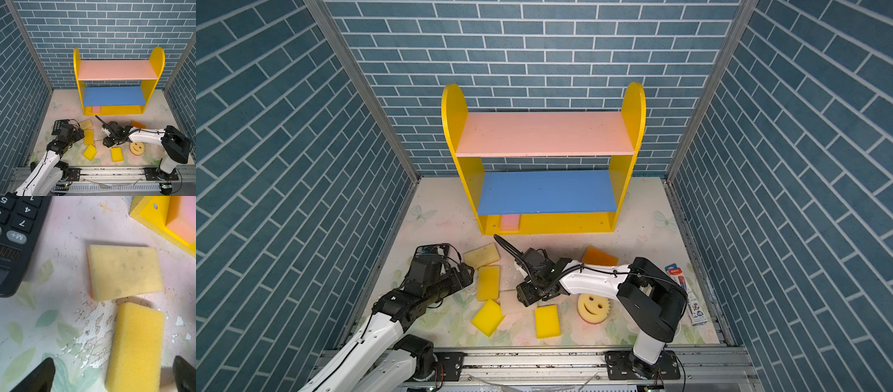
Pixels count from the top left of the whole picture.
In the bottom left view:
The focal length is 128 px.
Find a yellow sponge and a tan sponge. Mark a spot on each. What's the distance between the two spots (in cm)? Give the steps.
Yellow sponge: at (136, 347), depth ≈ 17.0 cm
Tan sponge: at (124, 272), depth ≈ 18.2 cm
Offset in the image plane ≈ 9.5 cm
Depth offset = 18.2 − 17.0 = 1.2 cm
Total distance = √(offset in the image plane² + depth offset²) = √(9.5² + 1.2²) = 9.6 cm
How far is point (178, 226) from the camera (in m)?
0.232
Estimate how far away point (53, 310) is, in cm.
15.9
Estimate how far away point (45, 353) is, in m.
0.150
